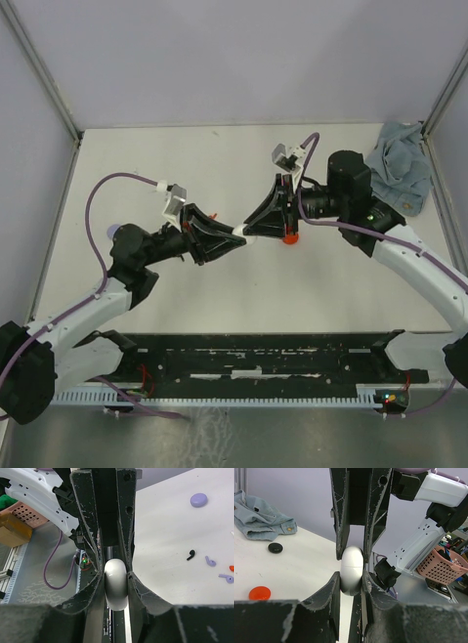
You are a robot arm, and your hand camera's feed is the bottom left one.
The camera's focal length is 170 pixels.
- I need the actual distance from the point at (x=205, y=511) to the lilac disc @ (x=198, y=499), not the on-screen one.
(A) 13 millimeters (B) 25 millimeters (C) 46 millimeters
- C
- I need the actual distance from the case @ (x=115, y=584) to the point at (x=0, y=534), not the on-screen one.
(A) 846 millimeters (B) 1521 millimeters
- A
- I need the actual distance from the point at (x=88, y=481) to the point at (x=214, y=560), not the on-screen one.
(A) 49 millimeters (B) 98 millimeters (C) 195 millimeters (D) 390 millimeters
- D
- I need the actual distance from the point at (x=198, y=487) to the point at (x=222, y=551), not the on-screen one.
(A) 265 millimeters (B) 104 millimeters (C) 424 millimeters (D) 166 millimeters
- A
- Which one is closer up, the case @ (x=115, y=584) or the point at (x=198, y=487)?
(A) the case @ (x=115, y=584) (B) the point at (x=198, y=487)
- A
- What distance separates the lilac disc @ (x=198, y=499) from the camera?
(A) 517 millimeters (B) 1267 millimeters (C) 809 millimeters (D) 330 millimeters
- A
